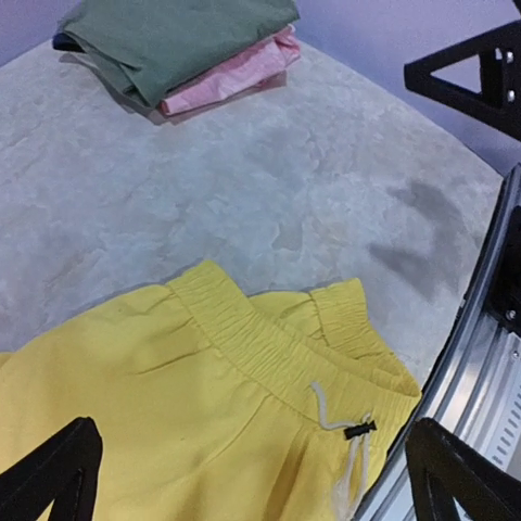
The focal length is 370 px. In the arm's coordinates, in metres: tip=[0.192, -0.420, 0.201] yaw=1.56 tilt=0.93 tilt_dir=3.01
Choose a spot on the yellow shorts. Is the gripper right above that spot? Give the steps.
Yellow shorts: at (193, 373)
Going straight down, the gripper lands at: (215, 439)
Gap right in the image ≈ -0.018 m
Gap up in the image ≈ 0.048 m
Image right, in the arm's axes = (cos(yaw), sin(yaw)) = (cos(1.56), sin(1.56)) = (0.011, 1.000)
Image up, in the arm's axes = (-sin(yaw), cos(yaw)) = (-1.000, 0.011)
Move = gap right × image right + gap up × image up = -0.018 × (0.011, 1.000) + 0.048 × (-1.000, 0.011) = (-0.048, -0.017) m
Target = tip + move = (0.192, -0.420) + (-0.048, -0.017) = (0.144, -0.437) m
Distance to move = √((-0.048)² + (-0.017)²) = 0.051 m
Lined up (within 0.02 m)? 0.051 ≥ 0.02, so no
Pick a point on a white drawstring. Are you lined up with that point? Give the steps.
White drawstring: at (340, 488)
Going straight down, the gripper lands at: (215, 439)
Gap right in the image ≈ 0.092 m
Gap up in the image ≈ -0.041 m
Image right, in the arm's axes = (cos(yaw), sin(yaw)) = (cos(1.56), sin(1.56)) = (0.011, 1.000)
Image up, in the arm's axes = (-sin(yaw), cos(yaw)) = (-1.000, 0.011)
Move = gap right × image right + gap up × image up = 0.092 × (0.011, 1.000) + (-0.041) × (-1.000, 0.011) = (0.042, 0.092) m
Target = tip + move = (0.192, -0.420) + (0.042, 0.092) = (0.234, -0.328) m
Distance to move = √(0.042² + 0.092²) = 0.101 m
Lined up (within 0.02 m)? 0.101 ≥ 0.02, so no
